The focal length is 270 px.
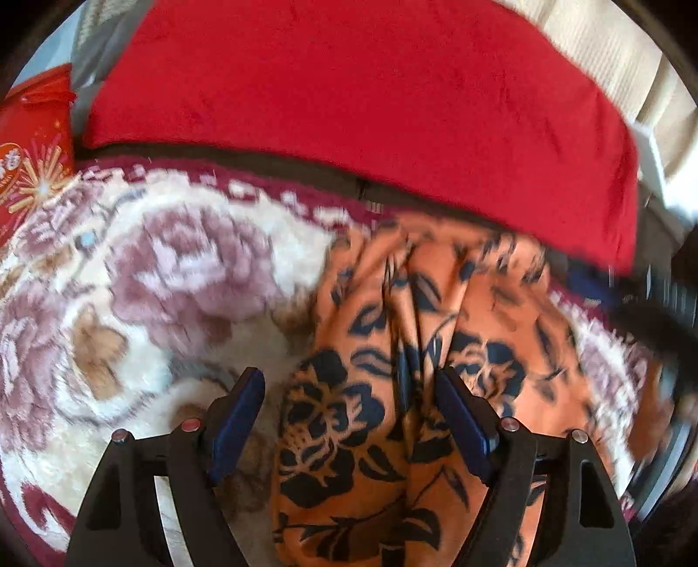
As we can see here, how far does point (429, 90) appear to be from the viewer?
0.30m

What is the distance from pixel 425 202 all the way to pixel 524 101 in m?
0.29

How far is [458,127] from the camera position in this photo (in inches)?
12.74

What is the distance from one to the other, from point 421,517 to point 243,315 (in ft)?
0.56

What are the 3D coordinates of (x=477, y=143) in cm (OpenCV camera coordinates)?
(20.3, -24.1, 33.1)

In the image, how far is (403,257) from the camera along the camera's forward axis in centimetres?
18.6

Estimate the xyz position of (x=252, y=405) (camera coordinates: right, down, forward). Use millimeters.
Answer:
(-36, 41, 93)

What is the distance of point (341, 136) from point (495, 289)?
0.29 meters

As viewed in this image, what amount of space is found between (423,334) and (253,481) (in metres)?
0.13

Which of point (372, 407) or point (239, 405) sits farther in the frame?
point (372, 407)

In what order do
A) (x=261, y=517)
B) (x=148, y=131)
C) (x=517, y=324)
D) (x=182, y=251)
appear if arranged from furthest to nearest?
1. (x=148, y=131)
2. (x=182, y=251)
3. (x=517, y=324)
4. (x=261, y=517)

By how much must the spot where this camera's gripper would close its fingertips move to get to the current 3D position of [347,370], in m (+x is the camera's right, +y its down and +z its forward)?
(0.000, 0.003, 0.003)

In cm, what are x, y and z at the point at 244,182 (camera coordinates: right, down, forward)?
(-12.2, -13.8, 28.3)

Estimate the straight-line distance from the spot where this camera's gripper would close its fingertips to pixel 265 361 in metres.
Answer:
0.07

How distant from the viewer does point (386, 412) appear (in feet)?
0.42

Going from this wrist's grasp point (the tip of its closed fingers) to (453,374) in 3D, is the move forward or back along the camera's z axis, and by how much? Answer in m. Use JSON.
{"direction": "back", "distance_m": 0.026}

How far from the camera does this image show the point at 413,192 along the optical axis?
36.6cm

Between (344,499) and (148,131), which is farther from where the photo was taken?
(148,131)

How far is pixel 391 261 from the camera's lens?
18.4 cm

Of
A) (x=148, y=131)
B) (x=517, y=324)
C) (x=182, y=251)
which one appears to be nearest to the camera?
(x=517, y=324)

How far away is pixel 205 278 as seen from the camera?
0.621 ft

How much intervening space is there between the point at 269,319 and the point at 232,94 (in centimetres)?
34.3

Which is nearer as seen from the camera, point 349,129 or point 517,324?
point 517,324

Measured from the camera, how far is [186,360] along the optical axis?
14.9cm

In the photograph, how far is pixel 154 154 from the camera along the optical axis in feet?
0.96

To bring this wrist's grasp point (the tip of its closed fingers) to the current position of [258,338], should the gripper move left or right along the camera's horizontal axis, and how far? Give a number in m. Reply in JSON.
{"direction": "left", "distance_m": 0.063}

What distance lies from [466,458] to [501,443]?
14 millimetres
